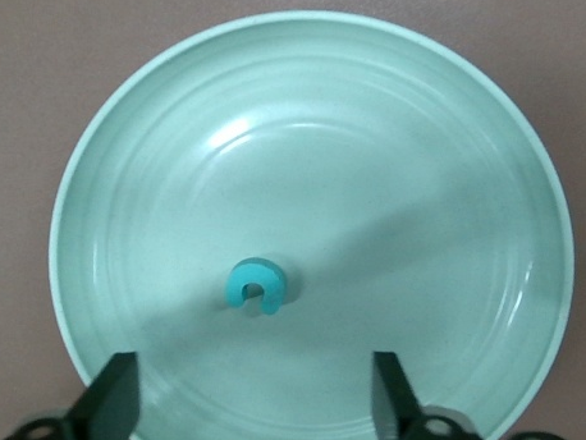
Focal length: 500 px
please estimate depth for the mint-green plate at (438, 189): Roughly 0.196m from the viewpoint.
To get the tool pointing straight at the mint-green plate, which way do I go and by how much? 0.070m to the right and 0.057m up, then it's aligned.
